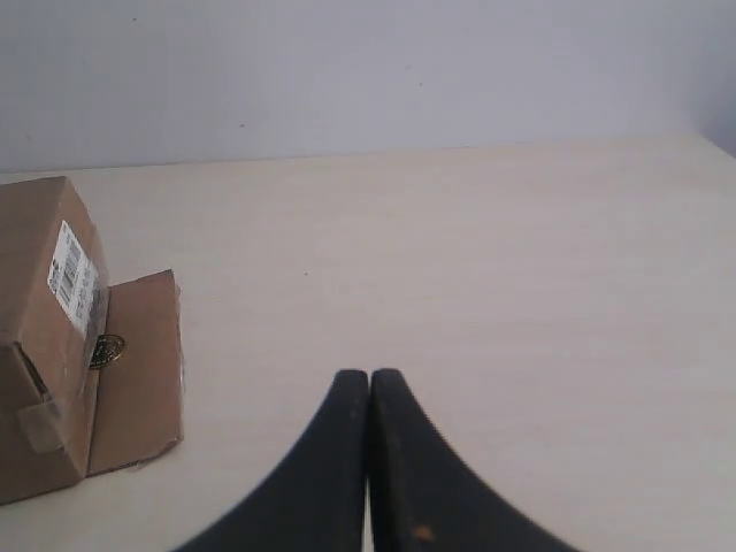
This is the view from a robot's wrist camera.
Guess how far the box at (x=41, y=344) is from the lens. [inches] 10.8 inches
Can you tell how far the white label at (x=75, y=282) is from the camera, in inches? 13.4 inches
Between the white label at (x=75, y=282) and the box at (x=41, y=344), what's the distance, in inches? 2.9 inches
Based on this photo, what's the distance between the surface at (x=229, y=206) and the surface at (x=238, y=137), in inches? 4.6 inches
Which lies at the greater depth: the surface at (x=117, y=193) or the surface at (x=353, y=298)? the surface at (x=117, y=193)
